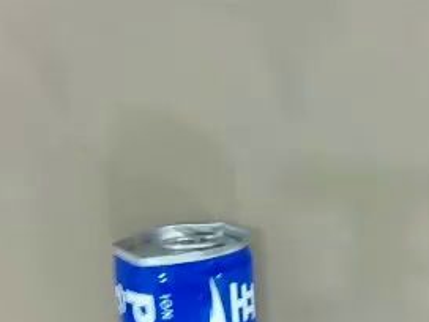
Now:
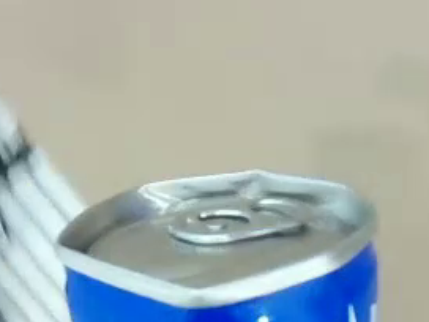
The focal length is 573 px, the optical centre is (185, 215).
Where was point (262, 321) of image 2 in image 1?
moved
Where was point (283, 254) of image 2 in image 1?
moved
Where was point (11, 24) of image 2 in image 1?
out of view
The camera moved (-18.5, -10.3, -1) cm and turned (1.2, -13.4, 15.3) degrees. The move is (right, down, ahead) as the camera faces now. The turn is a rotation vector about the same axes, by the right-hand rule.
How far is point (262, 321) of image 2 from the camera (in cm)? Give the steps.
In image 1: it moved, so can't triangulate
Estimated depth ≈ 7.3 cm
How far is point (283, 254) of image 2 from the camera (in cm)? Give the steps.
In image 1: it moved, so can't triangulate
Estimated depth ≈ 7.7 cm
